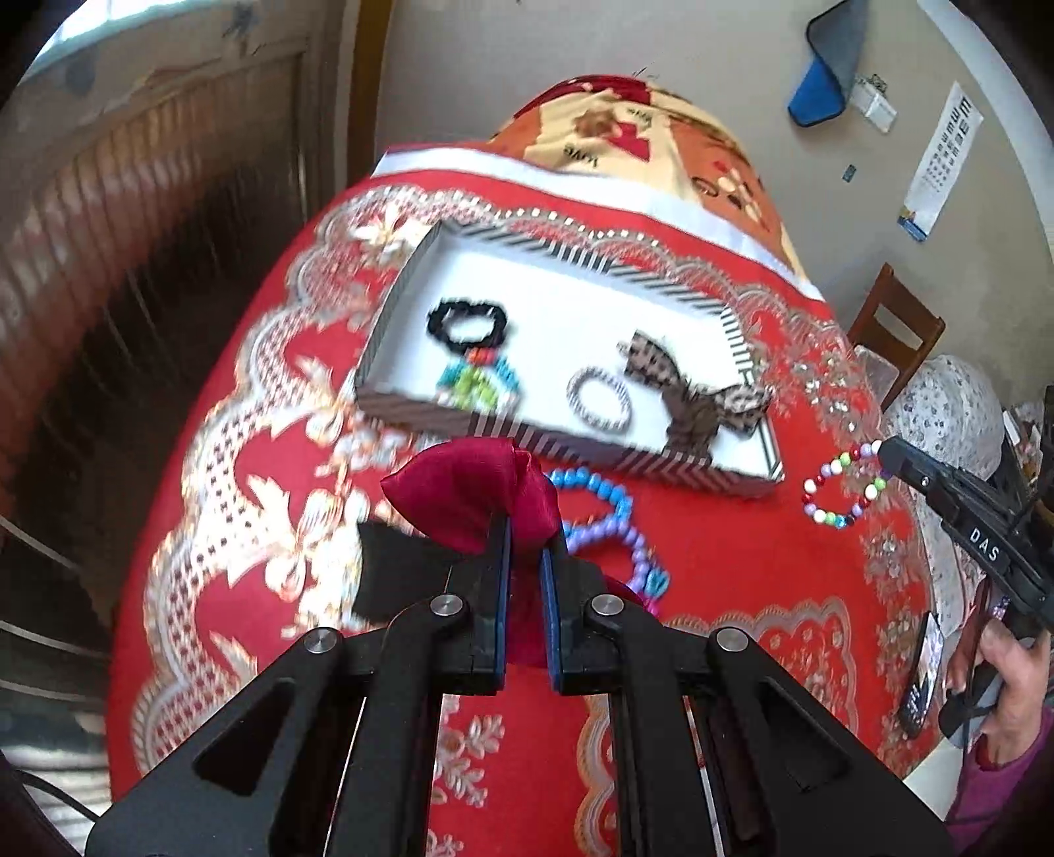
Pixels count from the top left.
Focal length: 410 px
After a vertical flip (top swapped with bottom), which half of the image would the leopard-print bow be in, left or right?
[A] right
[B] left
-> A
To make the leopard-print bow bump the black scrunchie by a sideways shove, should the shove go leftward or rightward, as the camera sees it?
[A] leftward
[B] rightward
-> A
